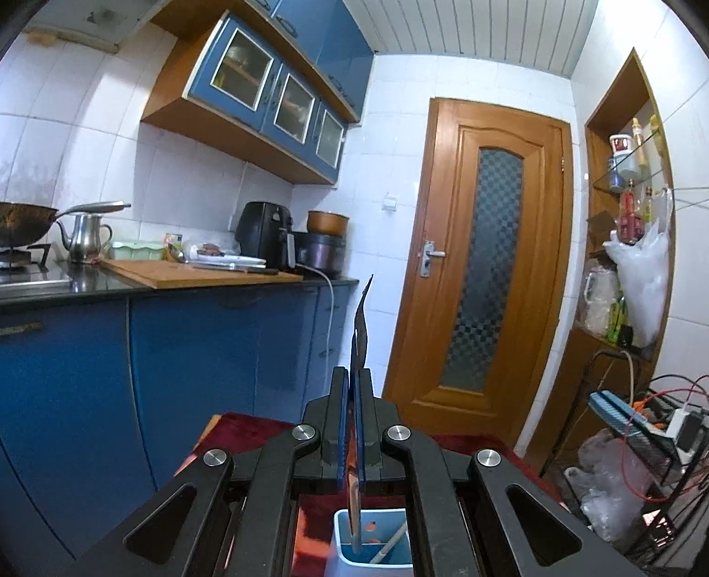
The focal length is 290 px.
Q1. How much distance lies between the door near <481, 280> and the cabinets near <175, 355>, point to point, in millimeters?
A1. It's about 1327 mm.

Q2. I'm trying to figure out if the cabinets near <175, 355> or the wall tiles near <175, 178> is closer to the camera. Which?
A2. The cabinets, it seems.

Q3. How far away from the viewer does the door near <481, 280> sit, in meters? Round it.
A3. It's roughly 1.34 m from the lens.

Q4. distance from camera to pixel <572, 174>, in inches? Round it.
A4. It's 45 in away.

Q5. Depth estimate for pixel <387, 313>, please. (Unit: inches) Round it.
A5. I'd say 62 in.

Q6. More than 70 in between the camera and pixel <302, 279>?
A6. no

